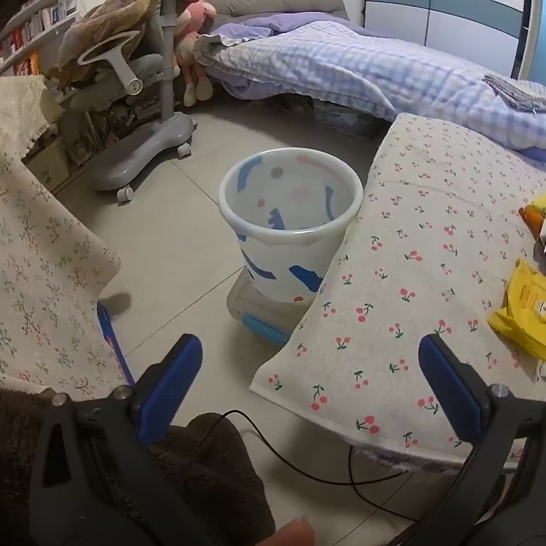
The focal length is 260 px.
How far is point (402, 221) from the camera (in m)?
0.272
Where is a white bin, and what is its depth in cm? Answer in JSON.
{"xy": [290, 203], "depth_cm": 45.2}
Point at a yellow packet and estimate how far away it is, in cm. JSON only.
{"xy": [526, 319], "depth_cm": 17.0}
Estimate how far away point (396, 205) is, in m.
0.292
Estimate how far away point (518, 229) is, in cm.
26.4
